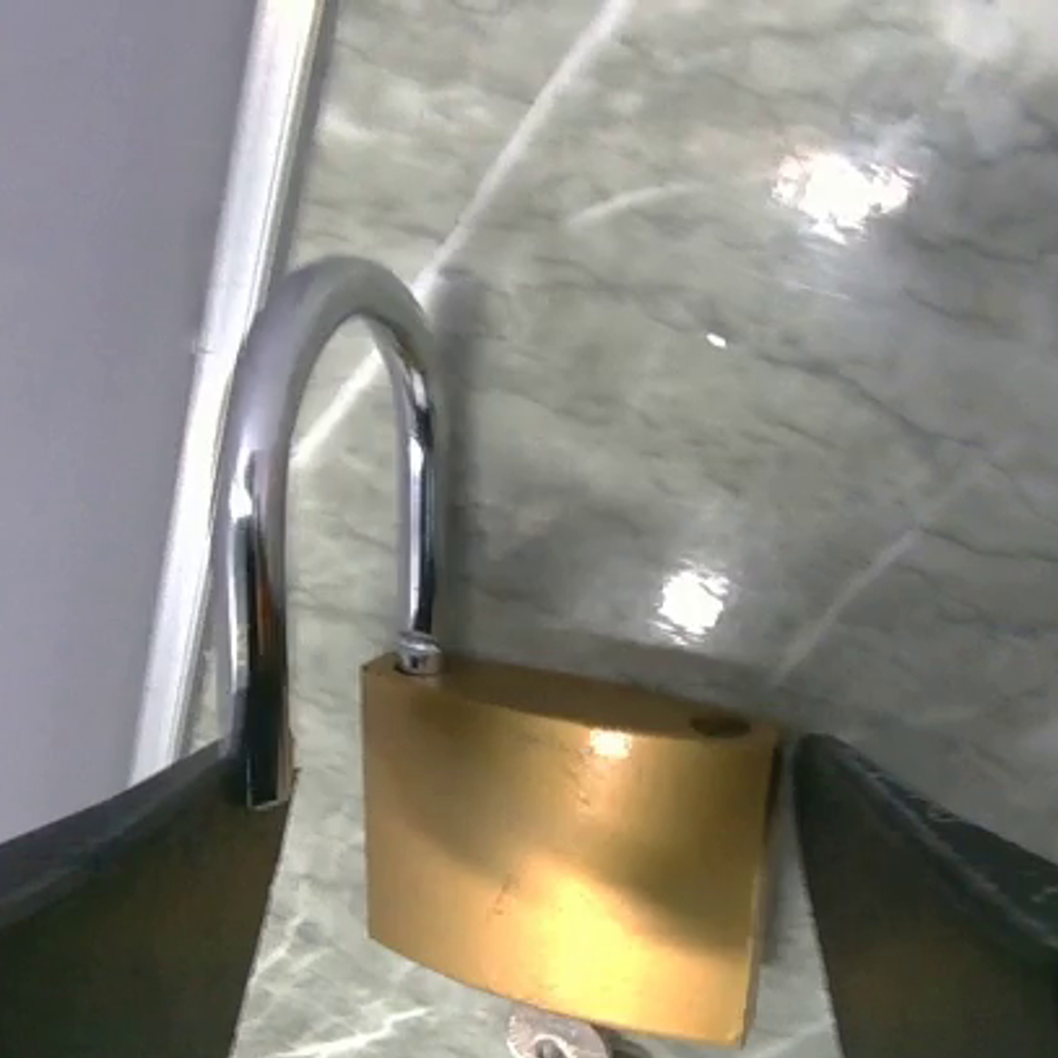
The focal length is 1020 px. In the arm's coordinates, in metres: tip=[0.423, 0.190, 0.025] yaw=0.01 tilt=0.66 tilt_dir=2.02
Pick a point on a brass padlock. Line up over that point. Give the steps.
Brass padlock: pixel (565, 825)
Going straight down, the gripper lands at: (546, 751)
Error right in the image: about 0.004 m
Error up in the image: about -0.010 m
Image right, in the arm's axes = (cos(yaw), sin(yaw)) = (cos(0.01), sin(0.01)) = (1.000, 0.010)
Image up, in the arm's axes = (-sin(yaw), cos(yaw)) = (-0.010, 1.000)
Move = error right * image right + error up * image up = 0.004 * (1.000, 0.010) + (-0.010) * (-0.010, 1.000) = (0.004, -0.010) m
Target = tip + move = (0.423, 0.190) + (0.004, -0.010) = (0.427, 0.180) m
Distance to move = sqrt(0.004^2 + (-0.010)^2) = 0.011 m
Lined up before moving (within 0.02 m)? 0.011 < 0.02, so yes
